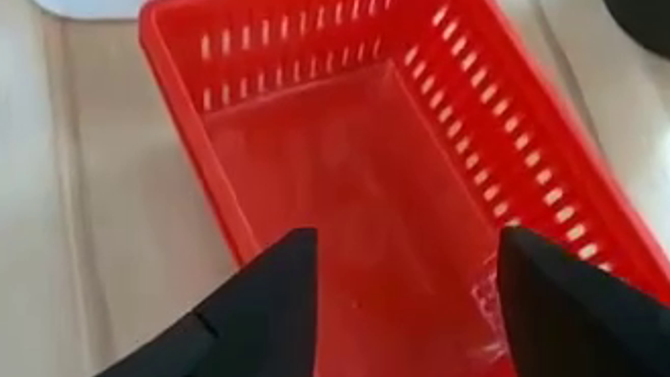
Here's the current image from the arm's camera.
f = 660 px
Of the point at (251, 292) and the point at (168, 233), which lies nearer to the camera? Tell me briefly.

Going with the point at (251, 292).

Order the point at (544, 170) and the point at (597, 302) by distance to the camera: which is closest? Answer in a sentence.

That's the point at (597, 302).

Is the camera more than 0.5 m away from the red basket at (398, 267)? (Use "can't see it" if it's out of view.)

no

